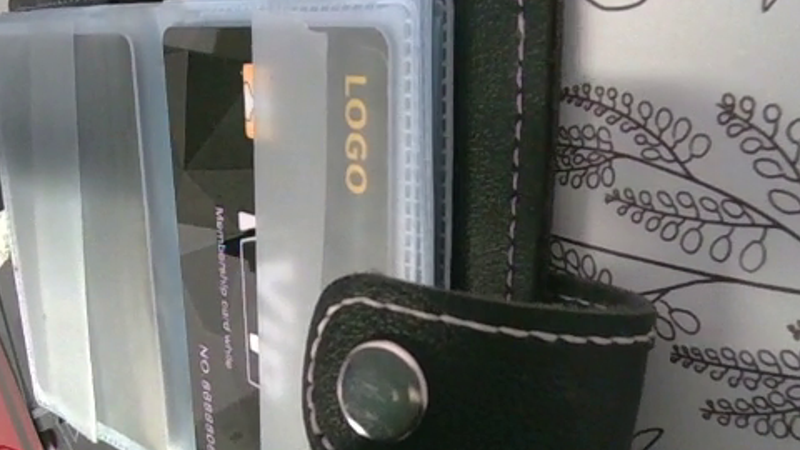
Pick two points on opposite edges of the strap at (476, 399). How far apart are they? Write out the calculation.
True size ≈ 3.3 cm
Opposite edges: (304, 398), (637, 401)
Size in the image = √((637 - 304)² + (401 - 398)²) = 333 px
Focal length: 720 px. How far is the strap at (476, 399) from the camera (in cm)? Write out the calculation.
Depth = focal length · true size / size in the image = 720 · 3.3 / 333 = 7.1 cm
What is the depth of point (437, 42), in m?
0.086
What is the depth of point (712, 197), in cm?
7.4
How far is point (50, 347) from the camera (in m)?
0.170
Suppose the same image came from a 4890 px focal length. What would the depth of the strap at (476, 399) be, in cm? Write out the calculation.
Depth = focal length · true size / size in the image = 4890 · 3.3 / 333 = 48.5 cm
